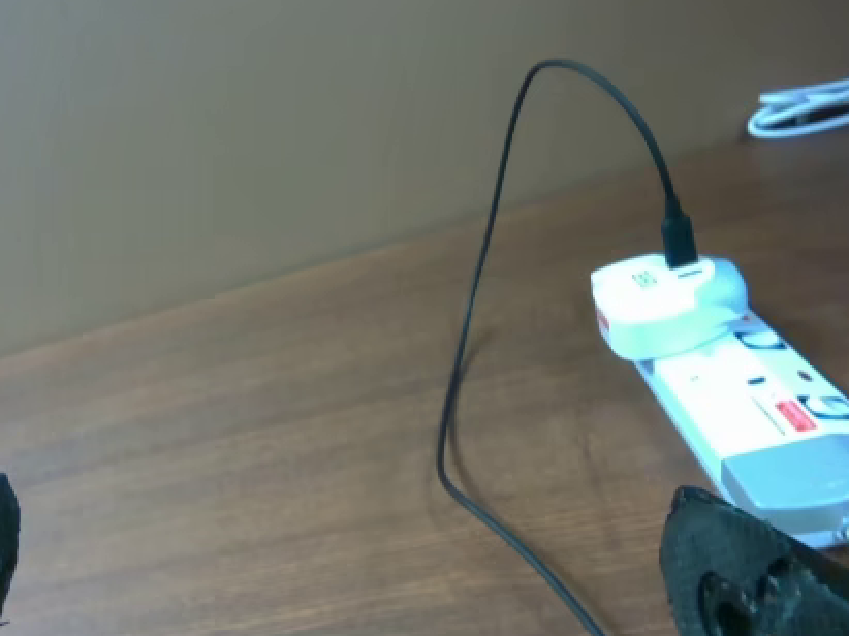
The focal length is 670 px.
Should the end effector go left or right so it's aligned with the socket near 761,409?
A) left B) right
B
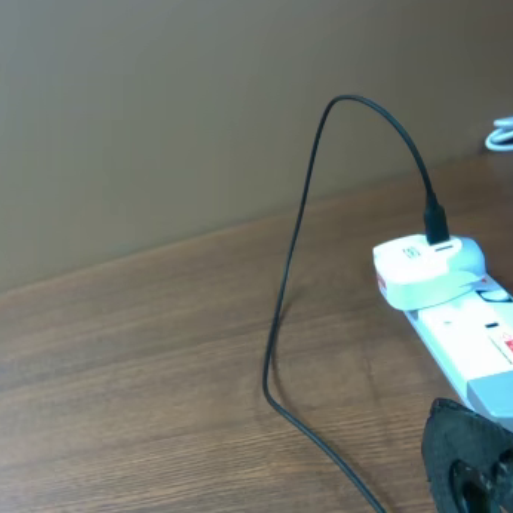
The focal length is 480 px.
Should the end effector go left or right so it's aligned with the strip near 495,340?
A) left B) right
B
